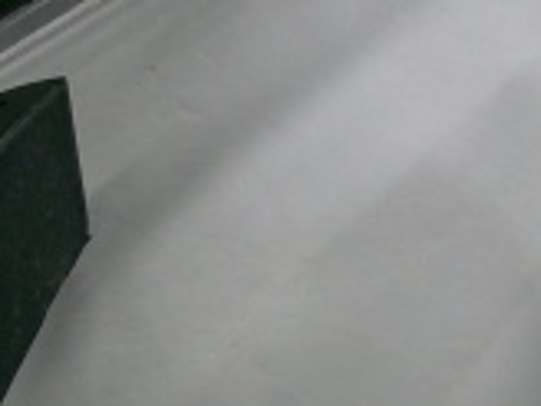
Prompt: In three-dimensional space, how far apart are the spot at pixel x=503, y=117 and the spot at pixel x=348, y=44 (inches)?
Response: 1.2 inches

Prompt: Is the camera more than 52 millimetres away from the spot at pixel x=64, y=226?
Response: yes

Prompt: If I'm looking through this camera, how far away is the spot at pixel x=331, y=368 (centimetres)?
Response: 10.9 centimetres

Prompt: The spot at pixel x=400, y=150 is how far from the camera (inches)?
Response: 4.7 inches

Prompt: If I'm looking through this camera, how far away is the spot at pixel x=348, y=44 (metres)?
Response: 0.125 metres

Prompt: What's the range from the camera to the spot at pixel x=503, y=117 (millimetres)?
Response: 122 millimetres

